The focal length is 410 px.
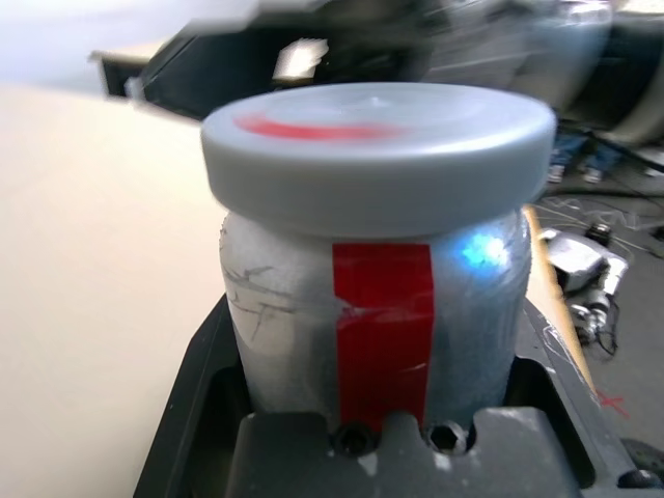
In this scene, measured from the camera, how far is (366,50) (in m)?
0.167

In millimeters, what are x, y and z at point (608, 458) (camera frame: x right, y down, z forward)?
(42, 32, 62)

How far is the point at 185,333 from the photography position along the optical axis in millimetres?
299

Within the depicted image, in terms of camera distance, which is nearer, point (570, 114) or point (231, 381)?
point (231, 381)

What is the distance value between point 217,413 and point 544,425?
0.189 ft

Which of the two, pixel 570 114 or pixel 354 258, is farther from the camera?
pixel 570 114

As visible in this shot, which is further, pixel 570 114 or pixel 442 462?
pixel 570 114

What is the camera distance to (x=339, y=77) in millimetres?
176

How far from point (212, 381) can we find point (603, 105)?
232 mm

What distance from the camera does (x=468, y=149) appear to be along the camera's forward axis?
59 millimetres

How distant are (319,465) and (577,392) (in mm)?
48

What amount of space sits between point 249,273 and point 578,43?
21.1 centimetres

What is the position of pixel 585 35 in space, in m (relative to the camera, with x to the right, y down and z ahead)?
(0.122, -0.104, 0.196)

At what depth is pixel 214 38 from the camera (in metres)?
0.150

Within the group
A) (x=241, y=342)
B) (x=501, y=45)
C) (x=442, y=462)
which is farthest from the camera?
(x=501, y=45)

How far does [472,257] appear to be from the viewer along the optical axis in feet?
0.221

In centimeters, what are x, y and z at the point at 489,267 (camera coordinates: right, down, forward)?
(2.6, 0.3, 6.9)

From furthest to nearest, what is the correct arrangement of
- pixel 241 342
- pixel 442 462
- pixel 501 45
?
pixel 501 45 > pixel 241 342 > pixel 442 462

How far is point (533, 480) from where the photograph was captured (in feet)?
0.177

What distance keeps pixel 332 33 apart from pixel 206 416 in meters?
0.151

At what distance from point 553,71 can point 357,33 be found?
4.23 inches

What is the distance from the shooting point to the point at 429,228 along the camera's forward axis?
61 millimetres

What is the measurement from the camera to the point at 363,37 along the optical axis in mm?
164
